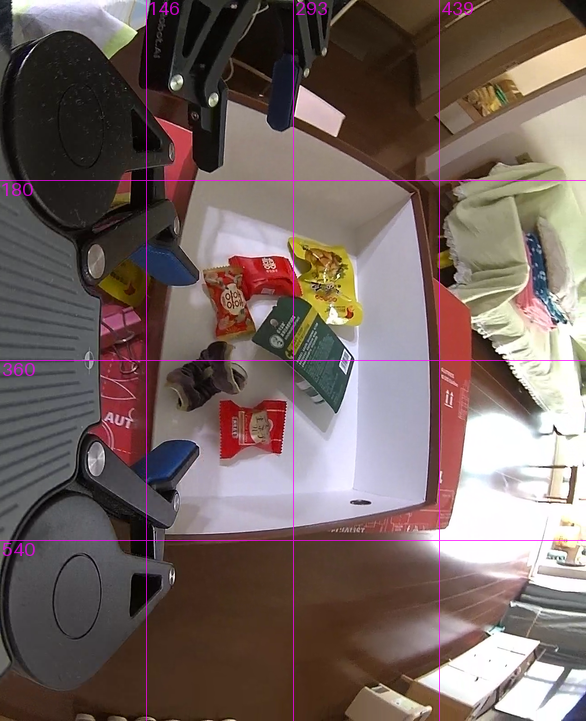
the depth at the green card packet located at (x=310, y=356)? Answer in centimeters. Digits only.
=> 31.2
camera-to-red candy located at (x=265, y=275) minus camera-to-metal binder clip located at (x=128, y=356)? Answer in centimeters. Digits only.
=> 5.2
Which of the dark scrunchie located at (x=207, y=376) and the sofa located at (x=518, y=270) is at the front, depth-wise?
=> dark scrunchie
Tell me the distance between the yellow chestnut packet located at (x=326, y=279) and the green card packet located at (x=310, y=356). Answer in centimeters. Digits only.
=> 9.1
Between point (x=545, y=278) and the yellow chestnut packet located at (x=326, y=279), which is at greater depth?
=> point (x=545, y=278)
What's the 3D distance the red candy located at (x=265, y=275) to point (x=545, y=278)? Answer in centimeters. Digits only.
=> 151.1
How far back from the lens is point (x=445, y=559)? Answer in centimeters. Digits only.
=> 143.6
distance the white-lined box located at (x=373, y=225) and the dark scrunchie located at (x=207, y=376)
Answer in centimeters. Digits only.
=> 27.7
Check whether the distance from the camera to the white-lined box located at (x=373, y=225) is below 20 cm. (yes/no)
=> No
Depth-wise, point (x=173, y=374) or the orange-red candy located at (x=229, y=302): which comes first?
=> point (x=173, y=374)
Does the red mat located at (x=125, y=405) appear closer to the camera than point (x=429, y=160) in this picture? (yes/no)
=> Yes
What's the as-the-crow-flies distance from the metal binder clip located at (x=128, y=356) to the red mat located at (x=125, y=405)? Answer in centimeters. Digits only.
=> 4.1
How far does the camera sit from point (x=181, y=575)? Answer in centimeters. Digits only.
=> 83.9
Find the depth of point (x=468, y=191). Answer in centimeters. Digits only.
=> 131.2
